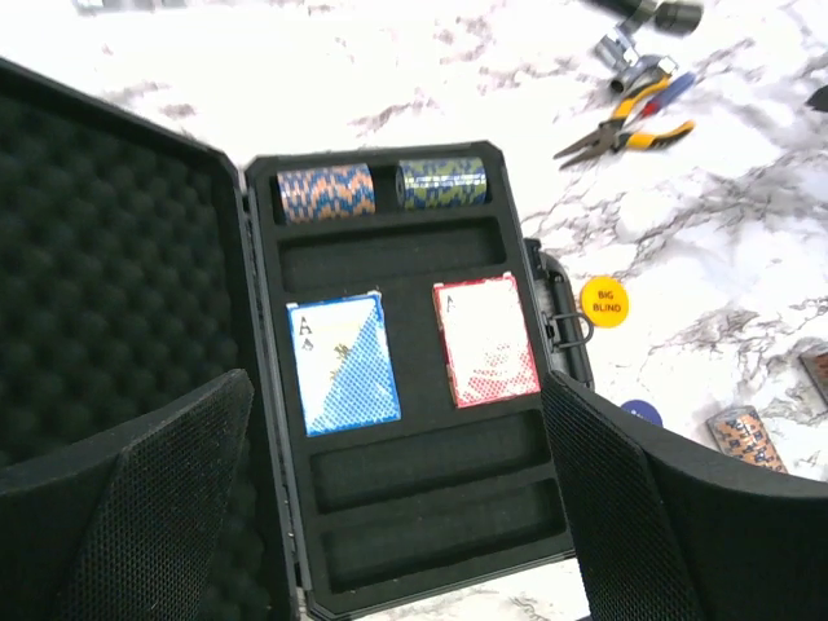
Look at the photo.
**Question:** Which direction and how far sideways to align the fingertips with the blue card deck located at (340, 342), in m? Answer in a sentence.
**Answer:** I need to move sideways to line up with the blue card deck located at (340, 342), and the move is 0.047 metres to the left.

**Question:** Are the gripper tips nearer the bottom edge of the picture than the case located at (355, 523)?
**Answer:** No.

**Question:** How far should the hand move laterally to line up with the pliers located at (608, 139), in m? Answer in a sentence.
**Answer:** The side offset from the fingertips to the pliers located at (608, 139) works out to 0.196 metres to the right.

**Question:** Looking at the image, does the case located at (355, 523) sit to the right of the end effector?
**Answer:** No

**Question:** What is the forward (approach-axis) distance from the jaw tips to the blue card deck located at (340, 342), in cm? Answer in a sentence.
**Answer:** Along the tool axis, the blue card deck located at (340, 342) sits beyond the tool tip by 13.3 centimetres.

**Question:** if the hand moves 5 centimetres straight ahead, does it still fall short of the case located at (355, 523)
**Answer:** No

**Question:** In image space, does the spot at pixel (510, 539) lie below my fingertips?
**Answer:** Yes.

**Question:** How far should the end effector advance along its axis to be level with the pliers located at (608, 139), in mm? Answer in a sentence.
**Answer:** The approach-axis offset between the TCP and the pliers located at (608, 139) is 376 millimetres.

